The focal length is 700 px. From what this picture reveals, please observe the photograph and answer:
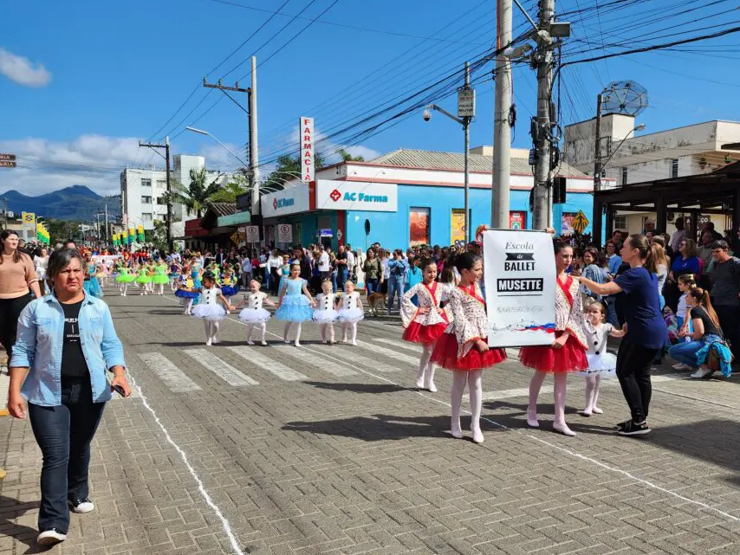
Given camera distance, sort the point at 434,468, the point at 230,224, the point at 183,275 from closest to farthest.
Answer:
the point at 434,468 → the point at 183,275 → the point at 230,224

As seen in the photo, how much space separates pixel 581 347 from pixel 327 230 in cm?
2771

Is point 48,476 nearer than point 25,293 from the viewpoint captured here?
Yes

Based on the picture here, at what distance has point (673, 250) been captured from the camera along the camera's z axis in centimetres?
1620

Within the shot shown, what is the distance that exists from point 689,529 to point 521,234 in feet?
10.6

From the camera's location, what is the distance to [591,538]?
447cm

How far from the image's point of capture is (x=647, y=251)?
6.75 metres

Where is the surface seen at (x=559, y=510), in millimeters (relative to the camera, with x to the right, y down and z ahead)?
(1377, 1696, 4967)

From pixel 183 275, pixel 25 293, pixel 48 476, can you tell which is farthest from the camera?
pixel 183 275

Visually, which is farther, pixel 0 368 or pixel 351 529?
pixel 0 368

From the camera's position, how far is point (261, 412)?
827cm

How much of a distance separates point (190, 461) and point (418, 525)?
2522mm

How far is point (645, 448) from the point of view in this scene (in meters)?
6.48

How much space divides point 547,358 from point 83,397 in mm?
4249

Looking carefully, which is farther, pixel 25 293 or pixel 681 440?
pixel 25 293

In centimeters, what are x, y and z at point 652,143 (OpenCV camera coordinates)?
(2103, -997, 5153)

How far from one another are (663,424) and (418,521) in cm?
384

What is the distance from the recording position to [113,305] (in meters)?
25.5

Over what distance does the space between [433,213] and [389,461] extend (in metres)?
32.1

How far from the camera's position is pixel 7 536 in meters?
4.78

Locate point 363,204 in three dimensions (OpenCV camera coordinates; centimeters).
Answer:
(-29, -366, 3587)

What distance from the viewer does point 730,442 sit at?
6.64m

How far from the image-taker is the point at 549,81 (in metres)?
16.1
